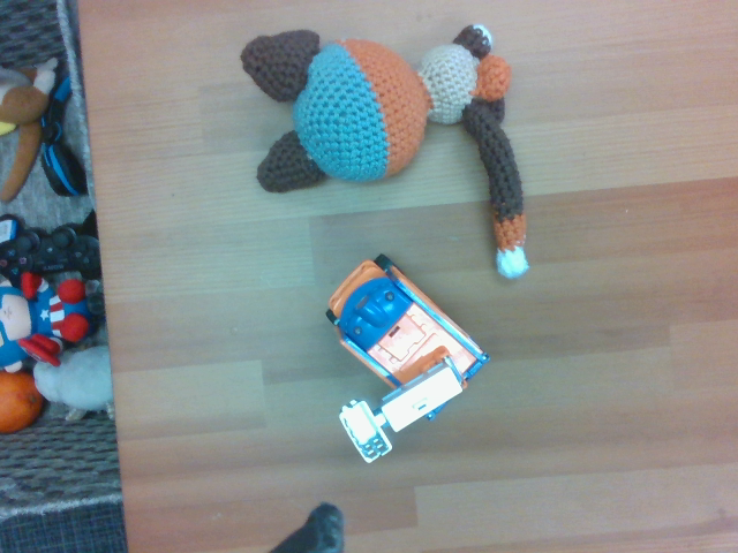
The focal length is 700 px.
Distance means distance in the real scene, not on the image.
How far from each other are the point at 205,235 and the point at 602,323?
257mm

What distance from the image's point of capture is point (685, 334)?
0.44 meters

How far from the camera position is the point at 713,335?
1.444 feet

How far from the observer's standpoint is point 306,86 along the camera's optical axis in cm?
39.4

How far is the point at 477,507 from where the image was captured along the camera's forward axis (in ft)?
1.45

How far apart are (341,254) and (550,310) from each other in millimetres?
137

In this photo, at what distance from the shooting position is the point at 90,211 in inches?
33.82

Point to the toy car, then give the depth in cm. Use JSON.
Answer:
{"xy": [397, 340], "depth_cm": 38.4}

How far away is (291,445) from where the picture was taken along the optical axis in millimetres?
444

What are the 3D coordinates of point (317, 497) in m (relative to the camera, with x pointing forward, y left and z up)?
(0.443, 0.034, -0.144)

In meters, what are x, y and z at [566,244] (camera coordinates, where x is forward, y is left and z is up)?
(0.443, -0.124, 0.015)

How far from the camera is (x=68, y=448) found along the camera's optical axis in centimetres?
72.5

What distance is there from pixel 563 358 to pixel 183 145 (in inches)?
10.87

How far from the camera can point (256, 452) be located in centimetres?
44.4

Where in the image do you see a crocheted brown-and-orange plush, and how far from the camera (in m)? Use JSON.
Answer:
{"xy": [369, 110], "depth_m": 0.378}

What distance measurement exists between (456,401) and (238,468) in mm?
144
